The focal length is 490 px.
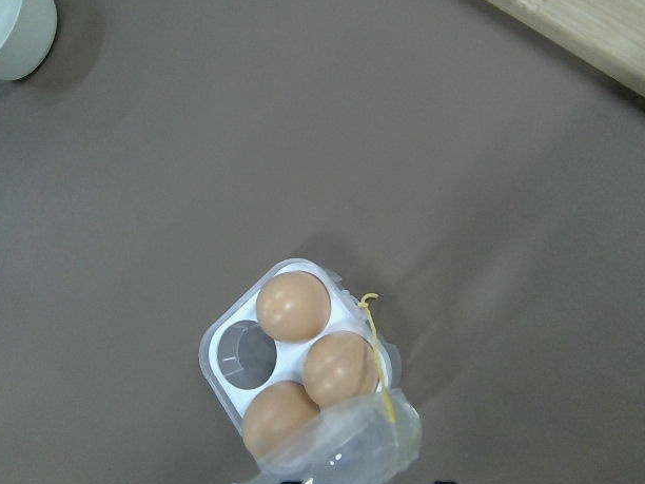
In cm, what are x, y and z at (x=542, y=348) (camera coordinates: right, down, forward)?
(12.1, 5.9, 26.8)

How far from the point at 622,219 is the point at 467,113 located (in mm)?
107

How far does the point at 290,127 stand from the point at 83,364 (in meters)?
0.25

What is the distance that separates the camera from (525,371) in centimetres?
27.0

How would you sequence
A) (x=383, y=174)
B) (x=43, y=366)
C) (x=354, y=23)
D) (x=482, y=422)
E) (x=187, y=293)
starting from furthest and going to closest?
(x=43, y=366) > (x=187, y=293) > (x=354, y=23) > (x=383, y=174) > (x=482, y=422)

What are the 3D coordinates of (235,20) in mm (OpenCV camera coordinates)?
(-68, -174, 384)

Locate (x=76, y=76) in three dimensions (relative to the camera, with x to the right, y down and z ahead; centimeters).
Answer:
(-22.5, -15.2, 44.7)

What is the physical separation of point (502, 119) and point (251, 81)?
18.6 cm

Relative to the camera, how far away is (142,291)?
15.04 inches

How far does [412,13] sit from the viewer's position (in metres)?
0.33

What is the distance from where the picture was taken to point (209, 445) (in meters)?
0.34

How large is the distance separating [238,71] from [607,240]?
27.9 centimetres

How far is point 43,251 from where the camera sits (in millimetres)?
431

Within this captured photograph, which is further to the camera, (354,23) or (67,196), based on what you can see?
(67,196)

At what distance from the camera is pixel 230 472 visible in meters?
0.33

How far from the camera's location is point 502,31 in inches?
11.85

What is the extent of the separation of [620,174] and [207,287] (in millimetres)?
274

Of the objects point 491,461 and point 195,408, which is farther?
point 195,408

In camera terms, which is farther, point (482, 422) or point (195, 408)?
point (195, 408)

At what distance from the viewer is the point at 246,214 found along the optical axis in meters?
0.35

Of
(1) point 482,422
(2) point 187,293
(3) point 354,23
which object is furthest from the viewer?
(2) point 187,293

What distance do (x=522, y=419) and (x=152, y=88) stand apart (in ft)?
1.20

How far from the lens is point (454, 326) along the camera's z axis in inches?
11.32
